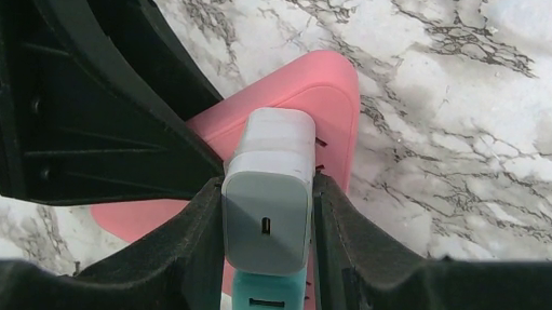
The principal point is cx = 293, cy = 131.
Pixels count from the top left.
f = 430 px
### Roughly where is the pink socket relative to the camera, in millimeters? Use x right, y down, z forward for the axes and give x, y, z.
[10, -16, 154]

